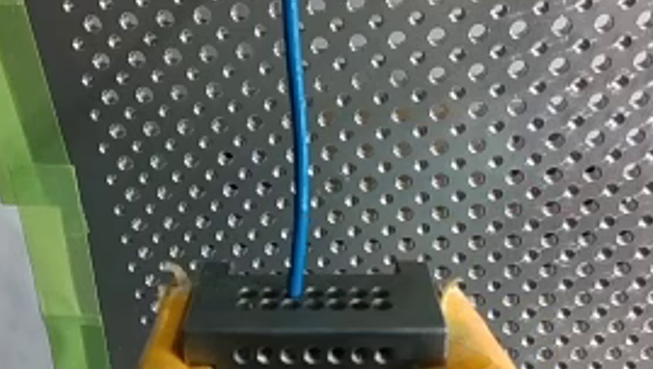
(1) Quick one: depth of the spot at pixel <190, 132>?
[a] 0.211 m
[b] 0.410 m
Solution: b
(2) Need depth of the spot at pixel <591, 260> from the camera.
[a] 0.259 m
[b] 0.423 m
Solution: b
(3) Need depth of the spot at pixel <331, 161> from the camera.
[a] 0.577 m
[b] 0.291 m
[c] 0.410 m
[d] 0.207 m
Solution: c
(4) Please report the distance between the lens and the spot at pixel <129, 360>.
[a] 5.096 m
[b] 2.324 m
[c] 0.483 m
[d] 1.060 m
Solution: c
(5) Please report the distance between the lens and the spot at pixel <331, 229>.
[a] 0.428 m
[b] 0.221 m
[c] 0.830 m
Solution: a
